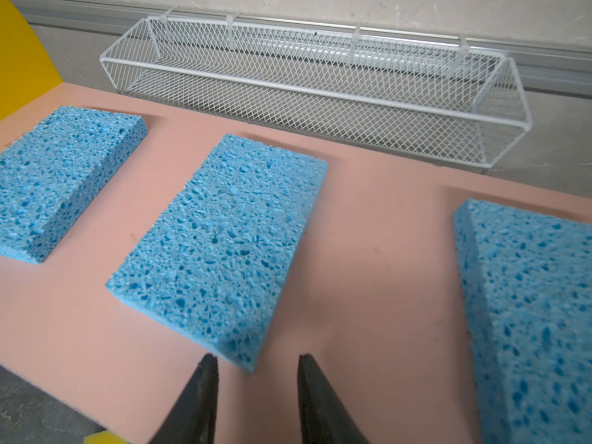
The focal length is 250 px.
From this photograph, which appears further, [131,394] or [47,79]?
[47,79]

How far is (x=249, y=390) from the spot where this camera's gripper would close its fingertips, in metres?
0.018

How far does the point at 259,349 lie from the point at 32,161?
187 millimetres

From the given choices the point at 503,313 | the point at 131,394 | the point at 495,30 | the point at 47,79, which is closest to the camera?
the point at 131,394

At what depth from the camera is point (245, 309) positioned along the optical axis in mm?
105

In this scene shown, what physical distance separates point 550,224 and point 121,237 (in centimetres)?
23.7

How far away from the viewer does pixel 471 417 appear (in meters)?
0.110

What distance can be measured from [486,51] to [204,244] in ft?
1.077

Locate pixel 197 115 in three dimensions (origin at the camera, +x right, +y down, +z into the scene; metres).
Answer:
(-0.088, -0.088, 0.208)

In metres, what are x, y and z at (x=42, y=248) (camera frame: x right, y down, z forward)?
(-0.139, 0.014, 0.117)

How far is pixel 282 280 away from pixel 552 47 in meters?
0.364

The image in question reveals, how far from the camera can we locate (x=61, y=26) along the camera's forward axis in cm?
34.7

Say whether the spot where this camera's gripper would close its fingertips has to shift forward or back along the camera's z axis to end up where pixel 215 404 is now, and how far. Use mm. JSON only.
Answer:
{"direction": "back", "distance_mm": 31}

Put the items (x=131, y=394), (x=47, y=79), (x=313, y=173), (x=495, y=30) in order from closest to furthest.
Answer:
1. (x=131, y=394)
2. (x=313, y=173)
3. (x=47, y=79)
4. (x=495, y=30)

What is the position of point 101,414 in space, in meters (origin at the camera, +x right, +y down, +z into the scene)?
(-0.078, 0.073, 0.089)

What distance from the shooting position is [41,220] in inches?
4.59

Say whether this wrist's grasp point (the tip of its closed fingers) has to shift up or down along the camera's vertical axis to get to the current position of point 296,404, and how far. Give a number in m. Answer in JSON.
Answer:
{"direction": "down", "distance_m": 0.019}

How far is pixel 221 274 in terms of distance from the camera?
4.42 inches

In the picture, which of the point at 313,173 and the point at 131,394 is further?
the point at 313,173

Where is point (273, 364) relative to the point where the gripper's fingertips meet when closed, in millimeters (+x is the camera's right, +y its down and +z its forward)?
(5, 8, 15)

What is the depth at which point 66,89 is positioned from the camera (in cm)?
21.7

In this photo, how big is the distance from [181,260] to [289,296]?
56 mm

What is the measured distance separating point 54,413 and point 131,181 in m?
0.505

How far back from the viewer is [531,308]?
12.4 cm

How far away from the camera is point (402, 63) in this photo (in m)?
0.303

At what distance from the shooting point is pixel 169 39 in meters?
0.323
